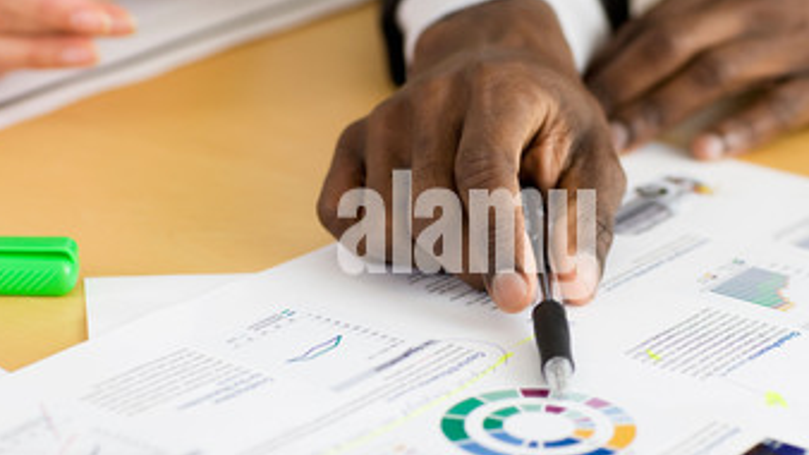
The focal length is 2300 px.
Say the depth of the highlighter cap located at column 22, row 267. Use cm. Roughly is fine. Answer in a sentence.
=> In this image, the depth of the highlighter cap located at column 22, row 267 is roughly 75 cm.
I'd like to know which is nearer the camera: point column 752, row 164 or the black pen located at column 549, row 305. Answer in a sentence.
=> Comparing point column 752, row 164 and the black pen located at column 549, row 305, the smaller distance from the camera belongs to the black pen located at column 549, row 305.
What is the distance between the camera and point column 671, row 149, in cm? Roughly is fine. Answer in a sentence.
=> The camera sees point column 671, row 149 at a depth of 90 cm.
If I'm looking through this camera, how far away is point column 422, row 192, in cm? Roughly is fine. Answer in a sentence.
=> The image puts point column 422, row 192 at a depth of 76 cm.
Can you tell how far point column 271, row 446 is from the camera, in cm? Roughly is fine. Answer in a sentence.
=> From the lens, point column 271, row 446 is about 66 cm away.
If I drew a straight line from the black pen located at column 549, row 305 to the highlighter cap located at column 22, row 267, how long would it be, in cm? Roughly is fine. Answer in a sentence.
=> A straight line from the black pen located at column 549, row 305 to the highlighter cap located at column 22, row 267 would be 17 cm long.
